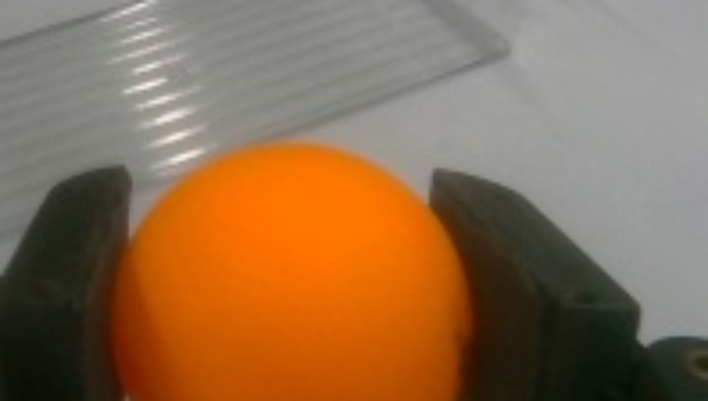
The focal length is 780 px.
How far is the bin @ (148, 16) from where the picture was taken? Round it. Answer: Roughly 21cm from the viewpoint.
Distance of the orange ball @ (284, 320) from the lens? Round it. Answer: The camera is 6cm from the orange ball @ (284, 320).
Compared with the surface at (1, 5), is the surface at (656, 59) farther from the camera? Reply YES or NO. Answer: YES
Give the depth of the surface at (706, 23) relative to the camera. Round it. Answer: Its depth is about 35cm.
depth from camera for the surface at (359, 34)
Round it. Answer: 26cm from the camera.
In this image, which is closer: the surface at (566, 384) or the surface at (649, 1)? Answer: The surface at (566, 384) is nearer.
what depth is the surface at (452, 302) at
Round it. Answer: Roughly 8cm.
